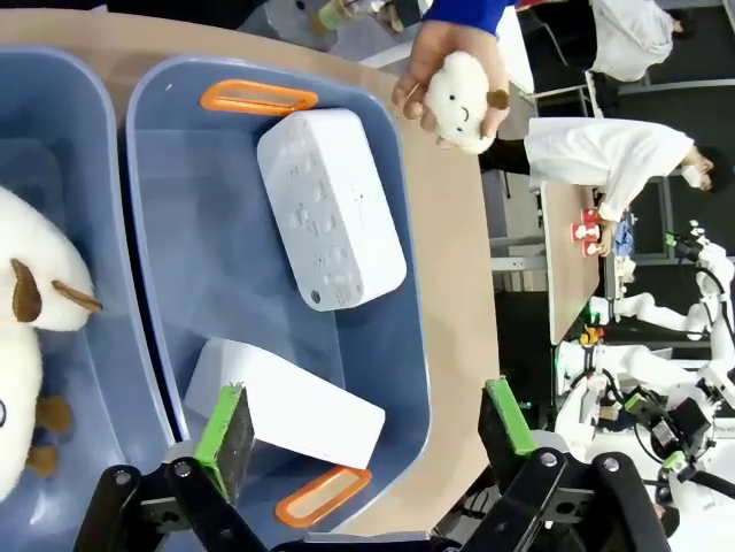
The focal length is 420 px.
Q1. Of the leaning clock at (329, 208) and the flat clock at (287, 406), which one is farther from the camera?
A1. The leaning clock.

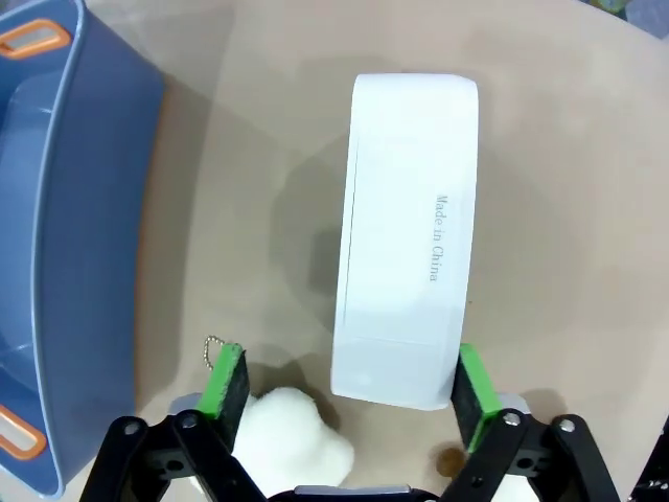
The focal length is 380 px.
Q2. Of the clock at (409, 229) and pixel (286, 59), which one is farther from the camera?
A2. Pixel (286, 59).

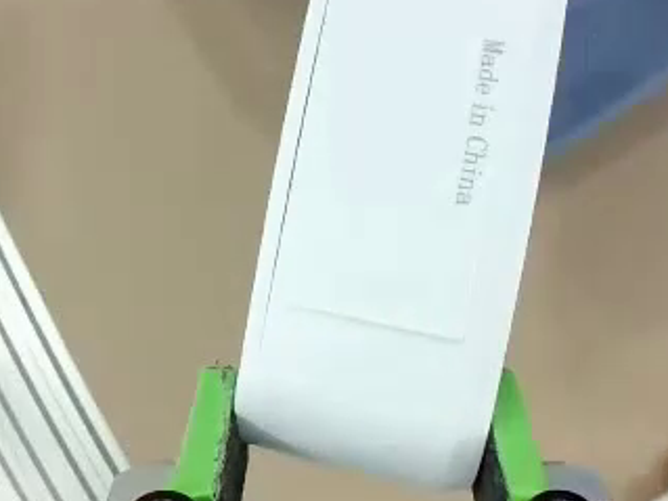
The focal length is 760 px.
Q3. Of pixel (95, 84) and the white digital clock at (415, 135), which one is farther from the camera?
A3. Pixel (95, 84).

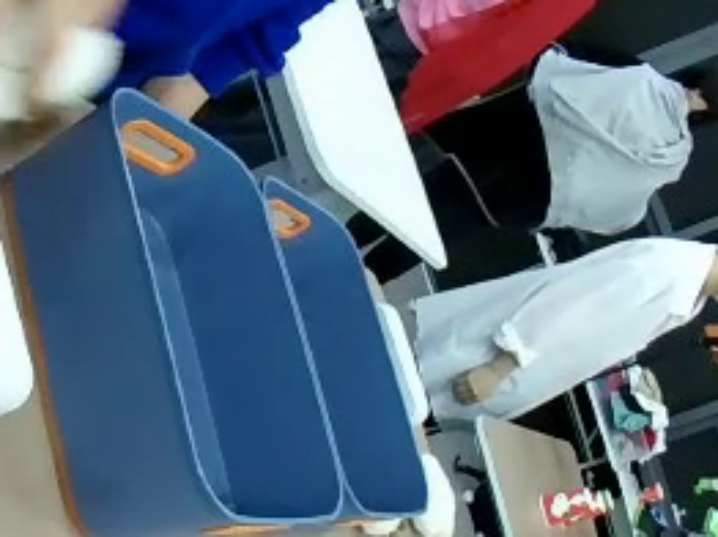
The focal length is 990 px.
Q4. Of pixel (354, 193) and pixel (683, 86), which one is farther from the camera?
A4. Pixel (683, 86).

